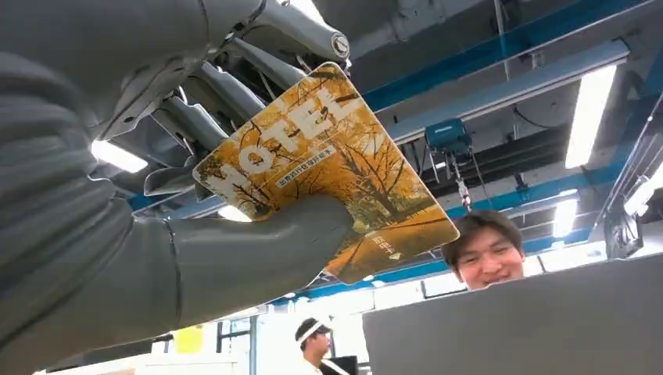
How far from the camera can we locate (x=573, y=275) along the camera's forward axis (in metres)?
0.245
